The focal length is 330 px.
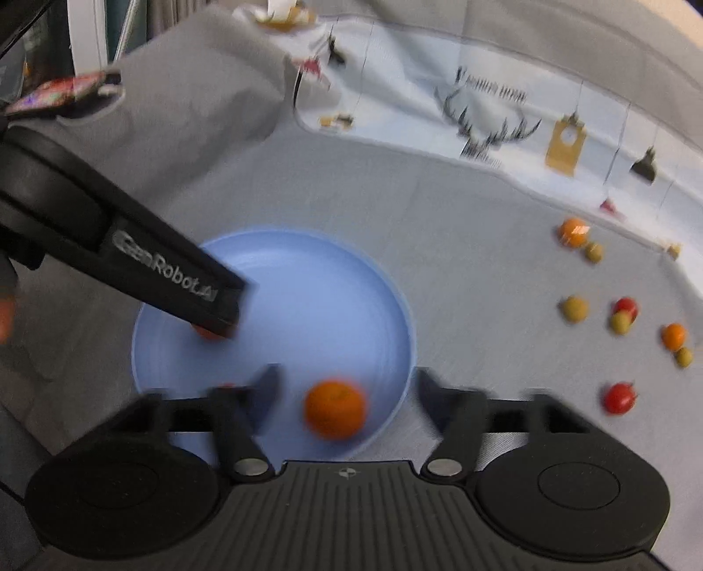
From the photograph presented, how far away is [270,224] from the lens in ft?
1.039

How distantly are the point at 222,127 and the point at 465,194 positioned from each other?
0.306m

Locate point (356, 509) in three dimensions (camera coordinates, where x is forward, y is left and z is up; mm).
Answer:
(46, -1, -36)

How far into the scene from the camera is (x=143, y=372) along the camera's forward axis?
0.184 meters

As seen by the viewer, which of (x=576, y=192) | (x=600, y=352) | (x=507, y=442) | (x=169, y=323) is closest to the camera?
(x=507, y=442)

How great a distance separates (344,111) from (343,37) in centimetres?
14.1

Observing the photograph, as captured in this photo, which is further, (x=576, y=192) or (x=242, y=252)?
(x=576, y=192)

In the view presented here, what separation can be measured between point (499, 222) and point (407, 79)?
0.312 m

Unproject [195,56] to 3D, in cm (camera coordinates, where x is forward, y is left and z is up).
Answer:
(27.6, 17.8, 27.6)

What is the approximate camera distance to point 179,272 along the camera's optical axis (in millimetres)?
88

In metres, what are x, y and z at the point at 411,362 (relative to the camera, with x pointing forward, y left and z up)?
(0.208, -0.041, -0.044)

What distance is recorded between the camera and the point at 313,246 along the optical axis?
27.4 centimetres

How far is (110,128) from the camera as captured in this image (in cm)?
20.0

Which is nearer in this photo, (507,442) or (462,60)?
(507,442)

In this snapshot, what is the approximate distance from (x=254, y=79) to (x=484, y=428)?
0.426 metres

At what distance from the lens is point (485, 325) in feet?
0.865

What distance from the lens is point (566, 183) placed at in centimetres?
43.9

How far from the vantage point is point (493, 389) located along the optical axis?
0.226 meters

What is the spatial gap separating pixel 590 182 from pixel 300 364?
56.1 cm

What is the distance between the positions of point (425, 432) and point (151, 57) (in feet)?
1.470

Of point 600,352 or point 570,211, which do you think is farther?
point 570,211

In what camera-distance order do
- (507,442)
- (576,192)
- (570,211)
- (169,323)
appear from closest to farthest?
(507,442), (169,323), (570,211), (576,192)

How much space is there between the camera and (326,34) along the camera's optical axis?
419 millimetres
